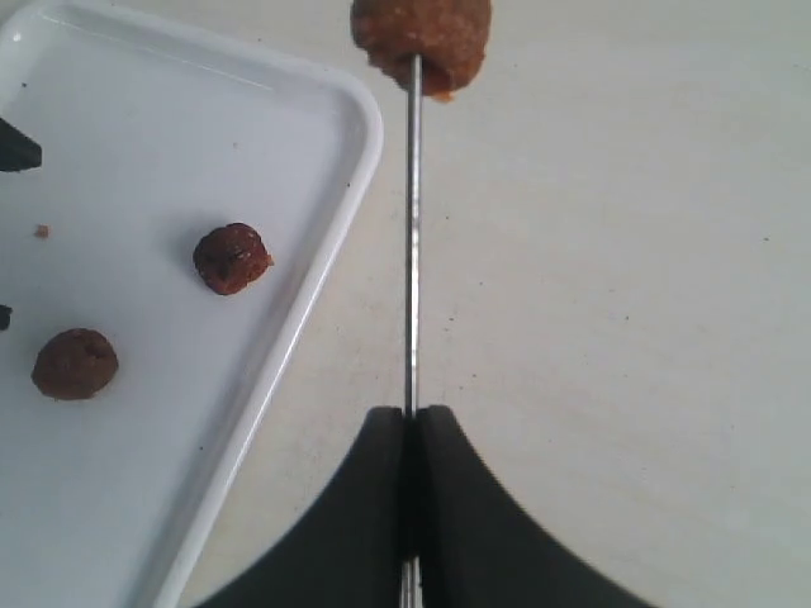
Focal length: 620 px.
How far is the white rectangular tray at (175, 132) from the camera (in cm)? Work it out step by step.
True span ≈ 21.3 cm
Edge pixels: (191, 29), (191, 569)
Apparent span = 569 - 29 = 540 px
Depth = focal length * true span / apparent span = 620 * 21.3 / 540 = 24.5 cm
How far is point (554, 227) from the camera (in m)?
0.223
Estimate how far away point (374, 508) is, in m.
0.081
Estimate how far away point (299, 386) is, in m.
0.226
